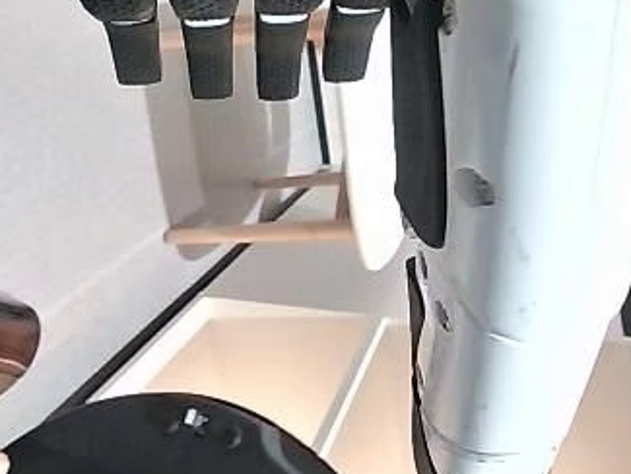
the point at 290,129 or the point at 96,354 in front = the point at 96,354
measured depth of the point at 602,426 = 72.5 cm
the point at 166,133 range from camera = 100.4 cm
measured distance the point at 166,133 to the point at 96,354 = 35.8 cm
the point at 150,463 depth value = 41.4 cm
